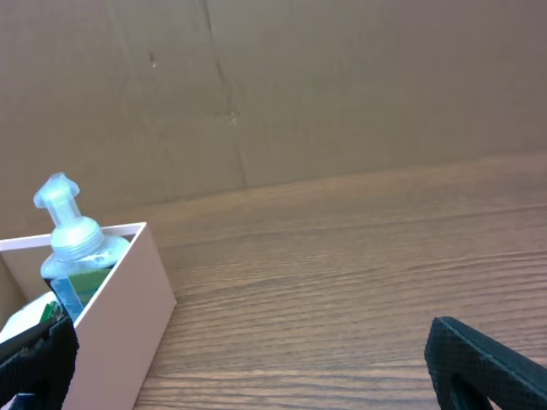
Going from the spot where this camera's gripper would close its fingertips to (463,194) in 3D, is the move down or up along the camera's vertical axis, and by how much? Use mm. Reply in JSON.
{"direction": "up", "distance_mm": 49}

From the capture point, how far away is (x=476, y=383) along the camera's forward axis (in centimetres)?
7.9

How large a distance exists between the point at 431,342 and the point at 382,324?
25.1cm

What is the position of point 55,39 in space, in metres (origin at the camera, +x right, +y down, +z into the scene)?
(-0.333, -0.253, 0.535)

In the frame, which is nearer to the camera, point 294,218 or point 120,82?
point 294,218

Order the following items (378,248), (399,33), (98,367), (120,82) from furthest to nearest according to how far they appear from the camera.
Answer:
(120,82)
(399,33)
(378,248)
(98,367)

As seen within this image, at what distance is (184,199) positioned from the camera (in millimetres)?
649

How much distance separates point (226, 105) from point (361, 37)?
8.65 inches

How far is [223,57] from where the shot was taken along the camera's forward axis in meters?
0.544

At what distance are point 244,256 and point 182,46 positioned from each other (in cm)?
32.6

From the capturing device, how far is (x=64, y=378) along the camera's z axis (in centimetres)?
8.7

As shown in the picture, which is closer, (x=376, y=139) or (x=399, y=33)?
(x=399, y=33)

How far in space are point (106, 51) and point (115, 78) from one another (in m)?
0.039

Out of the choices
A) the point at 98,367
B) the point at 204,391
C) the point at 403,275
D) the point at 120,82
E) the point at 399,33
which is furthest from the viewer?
the point at 120,82

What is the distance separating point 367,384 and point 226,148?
42.9 cm

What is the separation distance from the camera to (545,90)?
1.808ft

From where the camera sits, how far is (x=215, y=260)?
0.464m

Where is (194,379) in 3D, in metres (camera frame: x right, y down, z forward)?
(-0.067, 0.148, 0.308)

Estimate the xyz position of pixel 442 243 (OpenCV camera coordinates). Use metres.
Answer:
(0.185, 0.042, 0.420)

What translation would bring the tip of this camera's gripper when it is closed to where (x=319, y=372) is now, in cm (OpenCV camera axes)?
(4.3, 9.9, 20.2)

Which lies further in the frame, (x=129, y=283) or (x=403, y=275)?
(x=403, y=275)

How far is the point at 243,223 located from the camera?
21.09 inches

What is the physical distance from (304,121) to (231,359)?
1.265ft

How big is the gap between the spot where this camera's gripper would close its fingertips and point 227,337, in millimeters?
268

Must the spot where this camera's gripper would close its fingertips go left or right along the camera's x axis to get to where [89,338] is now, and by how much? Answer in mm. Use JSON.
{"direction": "left", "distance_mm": 123}

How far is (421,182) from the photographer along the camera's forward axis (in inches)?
21.87

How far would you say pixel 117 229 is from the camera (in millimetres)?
359
